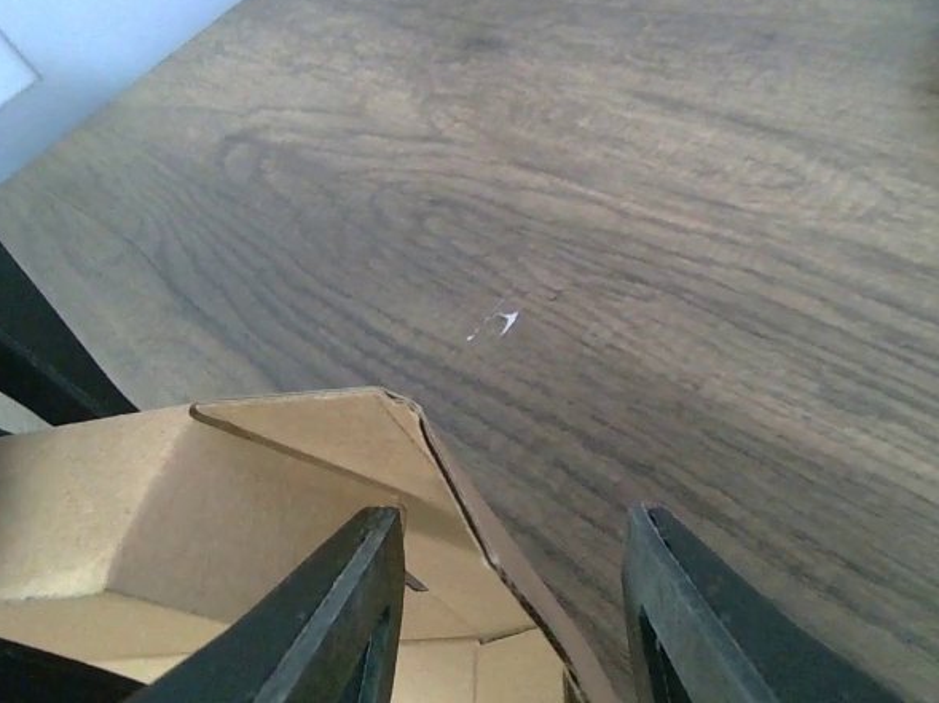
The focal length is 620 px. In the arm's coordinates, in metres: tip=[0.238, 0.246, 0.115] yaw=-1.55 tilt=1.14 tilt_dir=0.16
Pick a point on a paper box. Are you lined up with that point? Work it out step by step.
Paper box: pixel (145, 526)
Spot straight below the gripper: (624, 669)
Error right in the picture ≈ -0.043 m
Error up in the picture ≈ -0.002 m
Picture right, in the arm's axes = (cos(yaw), sin(yaw)) = (cos(-1.55), sin(-1.55)) = (0.021, -1.000)
Picture up, in the arm's axes = (-sin(yaw), cos(yaw)) = (1.000, 0.021)
Move = error right × picture right + error up × picture up = -0.043 × (0.021, -1.000) + (-0.002) × (1.000, 0.021) = (-0.003, 0.043) m
Target = tip + move = (0.238, 0.246) + (-0.003, 0.043) = (0.235, 0.289) m
Length of the move = √((-0.003)² + 0.043²) = 0.043 m
Lined up (within 0.02 m)? 0.043 ≥ 0.02, so no
